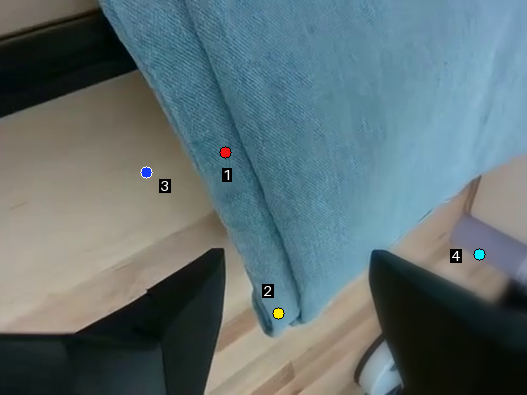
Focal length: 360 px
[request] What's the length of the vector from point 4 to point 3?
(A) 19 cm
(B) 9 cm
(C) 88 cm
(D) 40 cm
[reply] (D)
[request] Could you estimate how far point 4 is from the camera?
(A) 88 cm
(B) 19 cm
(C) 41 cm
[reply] (C)
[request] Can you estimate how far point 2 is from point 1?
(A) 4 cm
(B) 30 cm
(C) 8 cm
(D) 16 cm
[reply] (C)
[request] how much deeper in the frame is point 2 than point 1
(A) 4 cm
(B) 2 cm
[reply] (A)
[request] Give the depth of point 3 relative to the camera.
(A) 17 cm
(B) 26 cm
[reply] (A)
